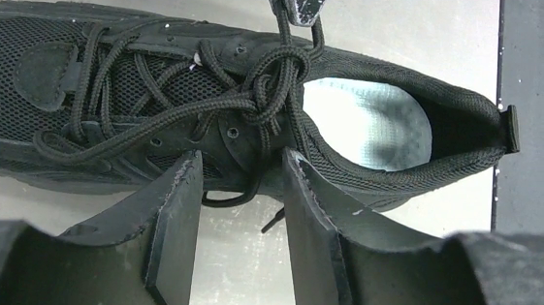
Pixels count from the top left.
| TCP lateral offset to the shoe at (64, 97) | Left: 70 mm. |
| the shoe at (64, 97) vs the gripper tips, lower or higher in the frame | Higher. |
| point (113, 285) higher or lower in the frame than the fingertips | Lower. |
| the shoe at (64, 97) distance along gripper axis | 18 mm. |
